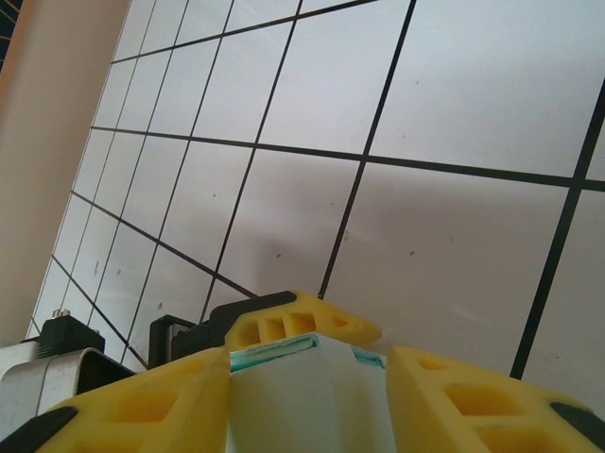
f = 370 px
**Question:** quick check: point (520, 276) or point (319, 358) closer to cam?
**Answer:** Point (319, 358)

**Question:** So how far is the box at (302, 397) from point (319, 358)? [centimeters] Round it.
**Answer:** 1 cm

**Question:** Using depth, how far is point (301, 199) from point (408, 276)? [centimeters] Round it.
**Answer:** 9 cm

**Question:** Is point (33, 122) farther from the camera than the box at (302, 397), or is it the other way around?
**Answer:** Point (33, 122)

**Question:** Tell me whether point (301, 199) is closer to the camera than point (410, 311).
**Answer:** No

